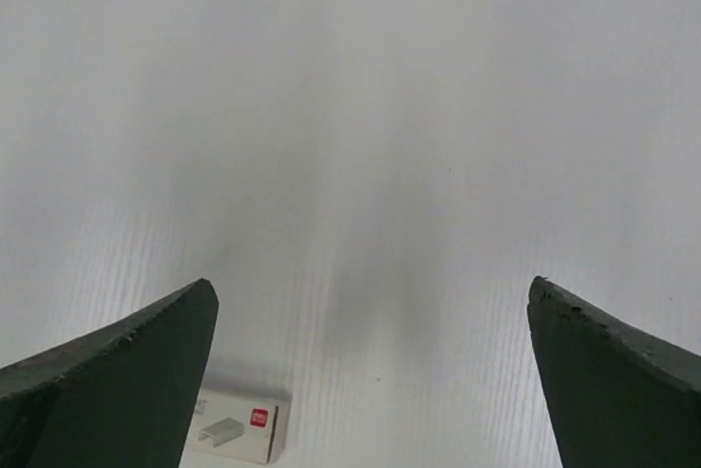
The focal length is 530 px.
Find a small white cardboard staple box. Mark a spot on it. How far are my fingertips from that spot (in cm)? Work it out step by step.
Where the fingertips would meet: at (371, 291), depth ≈ 14.9 cm
Small white cardboard staple box: at (240, 427), depth ≈ 26.6 cm
Ahead = object depth − fingertip depth = 26.6 − 14.9 = 11.7 cm
Right of the fingertips ≈ -7.0 cm
Down from the fingertips ≈ 8.5 cm
Distance = √(ahead² + right² + down²) = √(11.7² + (-7.0)² + 8.5²) = 16.1 cm
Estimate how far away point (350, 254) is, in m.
0.288
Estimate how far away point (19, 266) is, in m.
0.297
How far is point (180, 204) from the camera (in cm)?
29.6
